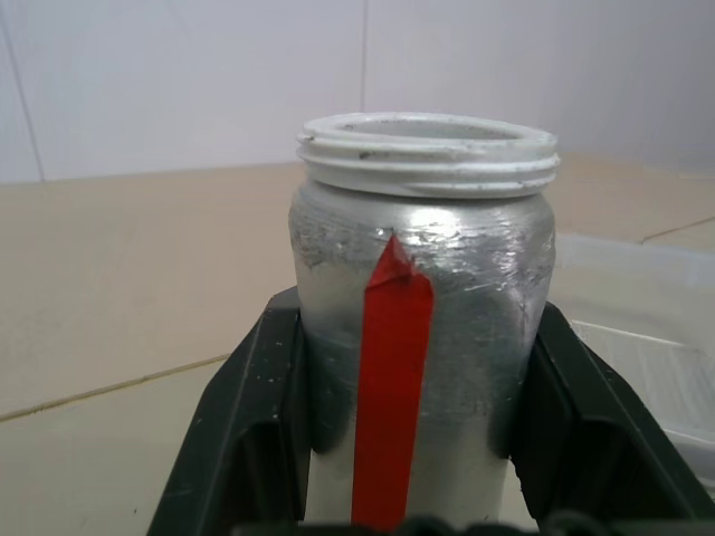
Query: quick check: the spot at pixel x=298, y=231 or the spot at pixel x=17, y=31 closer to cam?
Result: The spot at pixel x=298, y=231
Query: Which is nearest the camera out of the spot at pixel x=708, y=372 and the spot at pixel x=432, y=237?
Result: The spot at pixel x=432, y=237
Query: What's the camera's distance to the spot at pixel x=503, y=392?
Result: Roughly 2.6 inches
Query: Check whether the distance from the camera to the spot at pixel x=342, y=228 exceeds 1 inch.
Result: Yes
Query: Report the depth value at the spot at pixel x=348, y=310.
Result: Roughly 2.5 inches
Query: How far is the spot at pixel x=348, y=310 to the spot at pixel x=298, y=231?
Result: Roughly 0.6 inches
